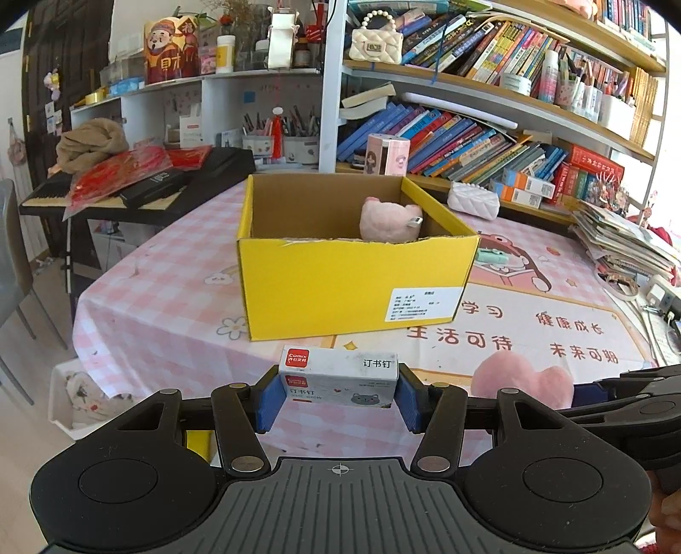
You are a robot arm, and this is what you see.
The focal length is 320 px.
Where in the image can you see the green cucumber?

no green cucumber in view

How far back from the lens is point (420, 216)?

39.4 centimeters

Report the depth value at the pink plush pig at (389, 219).

38.7 centimeters

